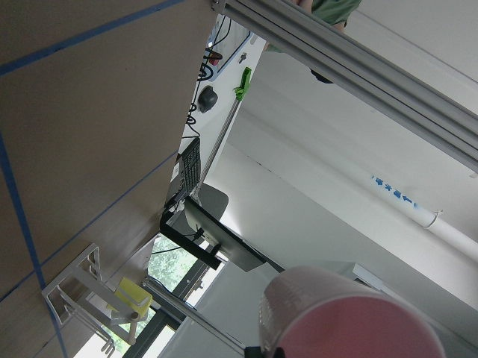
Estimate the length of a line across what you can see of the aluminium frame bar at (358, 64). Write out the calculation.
Physical size ≈ 6.3 cm
Edges: (344, 88), (368, 49)
Size in pixels = sqrt((368 - 344)^2 + (88 - 49)^2) = 46 px
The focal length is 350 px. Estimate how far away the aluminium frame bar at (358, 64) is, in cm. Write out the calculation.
Distance from the camera = focal length * physical size / size in pixels = 350 * 6.3 / 46 = 47.9 cm
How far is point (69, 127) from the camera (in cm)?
43.5
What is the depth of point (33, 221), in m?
0.488
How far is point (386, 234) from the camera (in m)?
2.431
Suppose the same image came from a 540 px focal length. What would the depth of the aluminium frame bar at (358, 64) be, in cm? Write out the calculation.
Distance from the camera = focal length * physical size / size in pixels = 540 * 6.3 / 46 = 74.0 cm
